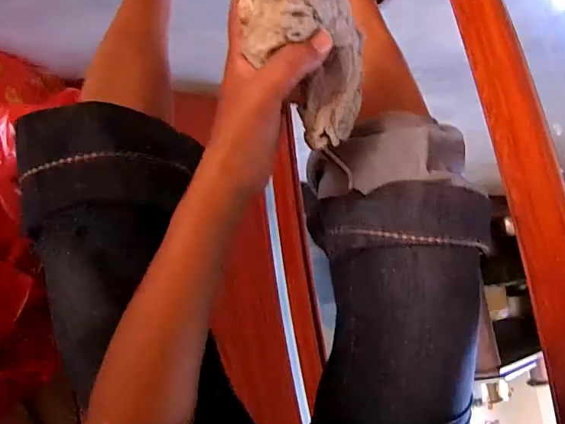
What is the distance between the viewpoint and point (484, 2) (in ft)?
1.63

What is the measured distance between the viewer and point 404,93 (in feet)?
1.51

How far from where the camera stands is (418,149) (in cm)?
36.6

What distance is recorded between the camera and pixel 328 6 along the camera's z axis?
0.27m

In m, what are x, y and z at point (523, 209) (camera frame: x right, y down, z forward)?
(0.255, 0.001, 0.456)

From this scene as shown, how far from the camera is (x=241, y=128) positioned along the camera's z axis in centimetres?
27.3

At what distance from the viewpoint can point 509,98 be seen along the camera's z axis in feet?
1.54

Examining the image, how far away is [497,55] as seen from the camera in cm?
48.3

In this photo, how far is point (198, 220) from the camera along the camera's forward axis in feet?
0.94

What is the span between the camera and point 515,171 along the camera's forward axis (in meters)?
0.47
